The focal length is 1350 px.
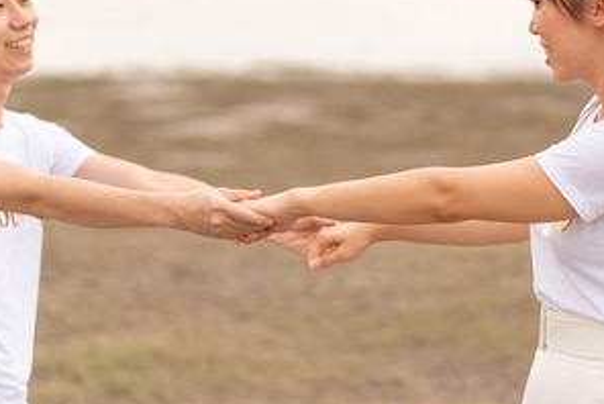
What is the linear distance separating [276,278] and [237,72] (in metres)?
32.7

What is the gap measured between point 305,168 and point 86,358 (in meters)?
10.4

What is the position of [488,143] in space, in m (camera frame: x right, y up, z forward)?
(3.21, 1.00, 23.15)

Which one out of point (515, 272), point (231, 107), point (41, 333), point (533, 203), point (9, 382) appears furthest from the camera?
point (231, 107)

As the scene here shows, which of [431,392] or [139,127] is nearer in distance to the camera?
[431,392]

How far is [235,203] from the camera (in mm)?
4454

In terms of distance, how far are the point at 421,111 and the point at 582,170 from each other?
89.7ft

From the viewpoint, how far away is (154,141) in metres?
24.2

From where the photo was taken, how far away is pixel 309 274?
12.7 metres

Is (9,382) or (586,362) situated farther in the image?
(9,382)

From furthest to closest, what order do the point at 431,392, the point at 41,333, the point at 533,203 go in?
the point at 41,333, the point at 431,392, the point at 533,203

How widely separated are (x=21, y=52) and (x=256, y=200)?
0.96 meters

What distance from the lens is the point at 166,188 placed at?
16.0 feet

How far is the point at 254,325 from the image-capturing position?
10.8 m

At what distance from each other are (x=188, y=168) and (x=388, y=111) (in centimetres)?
1057

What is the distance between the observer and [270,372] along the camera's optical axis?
950 cm

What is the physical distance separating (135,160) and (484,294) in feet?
34.2

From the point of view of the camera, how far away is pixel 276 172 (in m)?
19.5

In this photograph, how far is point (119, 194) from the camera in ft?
13.0

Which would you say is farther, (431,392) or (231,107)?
(231,107)

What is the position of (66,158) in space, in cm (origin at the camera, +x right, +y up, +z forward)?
(-75, 14, 437)

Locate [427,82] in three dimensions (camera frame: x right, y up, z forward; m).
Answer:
(3.77, 3.59, 40.48)

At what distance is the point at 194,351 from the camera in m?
10.0
